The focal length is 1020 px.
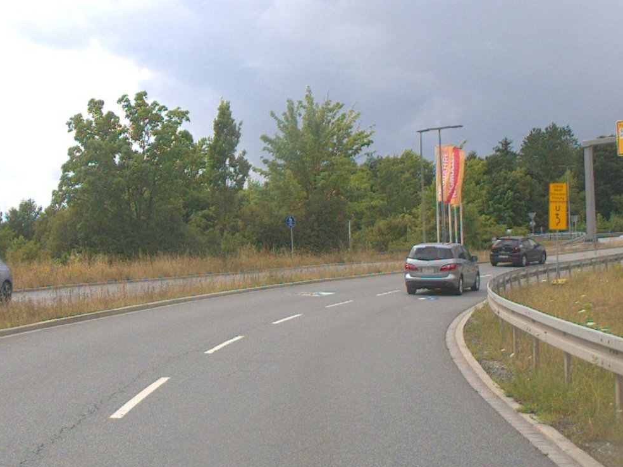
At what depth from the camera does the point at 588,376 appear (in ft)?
34.2

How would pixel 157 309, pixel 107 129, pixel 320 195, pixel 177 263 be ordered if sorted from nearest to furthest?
pixel 157 309 < pixel 177 263 < pixel 107 129 < pixel 320 195

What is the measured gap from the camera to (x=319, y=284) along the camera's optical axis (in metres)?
37.6

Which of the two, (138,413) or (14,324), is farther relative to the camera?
(14,324)

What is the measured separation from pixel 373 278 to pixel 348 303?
1421 centimetres

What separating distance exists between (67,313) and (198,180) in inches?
1515

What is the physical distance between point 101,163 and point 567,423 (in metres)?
43.0

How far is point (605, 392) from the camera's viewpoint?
29.3 ft

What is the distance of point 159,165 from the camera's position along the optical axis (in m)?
52.4

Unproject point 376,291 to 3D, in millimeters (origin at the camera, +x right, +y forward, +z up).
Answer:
(2147, 34114, -1821)

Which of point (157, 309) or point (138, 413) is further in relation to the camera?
point (157, 309)

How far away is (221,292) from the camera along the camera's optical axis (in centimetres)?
3087

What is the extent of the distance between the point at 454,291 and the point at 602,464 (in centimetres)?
2475

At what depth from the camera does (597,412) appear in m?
9.67

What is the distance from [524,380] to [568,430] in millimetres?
1913

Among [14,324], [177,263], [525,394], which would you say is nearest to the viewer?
[525,394]

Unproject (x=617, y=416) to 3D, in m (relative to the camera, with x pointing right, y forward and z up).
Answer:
(2.61, 8.89, -1.50)

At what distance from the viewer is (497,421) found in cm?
967

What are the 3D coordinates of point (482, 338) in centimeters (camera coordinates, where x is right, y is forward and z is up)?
(297, 1792, -173)

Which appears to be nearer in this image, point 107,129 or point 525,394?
point 525,394

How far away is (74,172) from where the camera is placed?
52.2 m

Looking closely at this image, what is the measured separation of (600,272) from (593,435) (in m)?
30.9

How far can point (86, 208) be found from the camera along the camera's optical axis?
52009 millimetres
